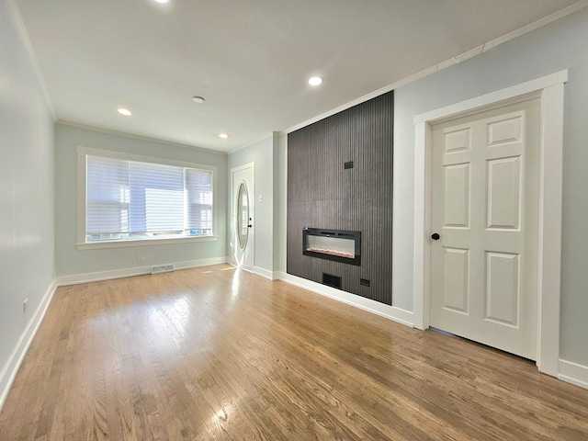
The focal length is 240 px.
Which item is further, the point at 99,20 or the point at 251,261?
the point at 251,261

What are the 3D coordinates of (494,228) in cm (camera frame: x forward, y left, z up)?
(204, -170, -7)

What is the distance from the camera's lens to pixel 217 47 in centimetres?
201

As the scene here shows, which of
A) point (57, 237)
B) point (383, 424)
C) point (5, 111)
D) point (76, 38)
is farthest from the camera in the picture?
point (57, 237)

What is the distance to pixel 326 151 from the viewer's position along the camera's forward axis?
11.1ft

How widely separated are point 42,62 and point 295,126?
9.32 ft

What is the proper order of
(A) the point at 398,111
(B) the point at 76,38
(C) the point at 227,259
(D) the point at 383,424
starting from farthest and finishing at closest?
(C) the point at 227,259 > (A) the point at 398,111 > (B) the point at 76,38 > (D) the point at 383,424

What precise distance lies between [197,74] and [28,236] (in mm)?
2159

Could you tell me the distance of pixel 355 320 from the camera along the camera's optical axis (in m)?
2.60

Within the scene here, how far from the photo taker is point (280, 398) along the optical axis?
147 cm

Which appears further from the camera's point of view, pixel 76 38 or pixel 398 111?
pixel 398 111

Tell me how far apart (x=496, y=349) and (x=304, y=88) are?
10.1 ft

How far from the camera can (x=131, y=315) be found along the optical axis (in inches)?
105

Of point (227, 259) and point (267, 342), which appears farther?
point (227, 259)

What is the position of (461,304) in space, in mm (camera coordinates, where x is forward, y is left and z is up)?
(2209, -1540, -772)

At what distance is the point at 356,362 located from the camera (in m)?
1.85

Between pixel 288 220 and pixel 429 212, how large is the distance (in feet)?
7.22

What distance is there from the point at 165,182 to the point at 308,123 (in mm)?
3003

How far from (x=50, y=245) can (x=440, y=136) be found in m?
5.03

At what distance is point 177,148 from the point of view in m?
4.81

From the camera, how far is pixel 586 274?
1587mm

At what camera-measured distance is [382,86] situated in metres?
2.61

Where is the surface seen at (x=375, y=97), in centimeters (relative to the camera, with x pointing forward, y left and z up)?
(277, -94, 141)
